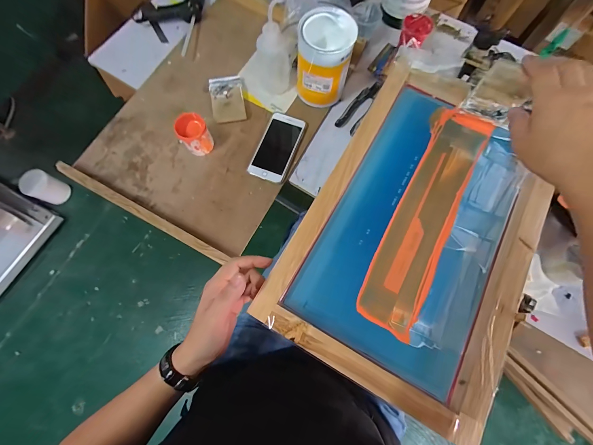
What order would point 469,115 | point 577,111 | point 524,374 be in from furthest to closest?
point 524,374
point 469,115
point 577,111

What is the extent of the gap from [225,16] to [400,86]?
0.433 meters

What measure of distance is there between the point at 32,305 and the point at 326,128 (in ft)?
4.378

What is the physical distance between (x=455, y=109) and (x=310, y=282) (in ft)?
1.279

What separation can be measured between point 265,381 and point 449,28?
2.969 feet

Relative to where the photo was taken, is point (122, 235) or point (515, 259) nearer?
point (515, 259)

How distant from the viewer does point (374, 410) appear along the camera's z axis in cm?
47.4

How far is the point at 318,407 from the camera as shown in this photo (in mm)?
427

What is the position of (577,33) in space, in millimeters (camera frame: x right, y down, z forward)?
(1047, -704, 996)

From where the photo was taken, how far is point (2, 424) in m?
1.004

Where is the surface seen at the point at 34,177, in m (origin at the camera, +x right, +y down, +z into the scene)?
(-1.054, -0.181, 1.073)

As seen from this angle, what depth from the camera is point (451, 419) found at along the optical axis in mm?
305

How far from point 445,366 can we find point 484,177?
292mm

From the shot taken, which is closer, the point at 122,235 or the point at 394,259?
the point at 394,259

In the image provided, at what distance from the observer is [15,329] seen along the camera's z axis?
1.046 metres

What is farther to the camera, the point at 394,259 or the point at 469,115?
the point at 469,115

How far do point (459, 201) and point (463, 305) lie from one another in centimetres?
15.7

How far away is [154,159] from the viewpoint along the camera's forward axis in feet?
1.836

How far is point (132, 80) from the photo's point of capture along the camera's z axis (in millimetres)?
633

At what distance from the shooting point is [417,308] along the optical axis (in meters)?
0.365

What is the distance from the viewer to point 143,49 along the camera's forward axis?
2.111 ft

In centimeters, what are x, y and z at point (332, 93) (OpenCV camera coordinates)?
(7.5, -27.2, 56.1)

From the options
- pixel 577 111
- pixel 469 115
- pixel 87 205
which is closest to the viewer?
pixel 577 111
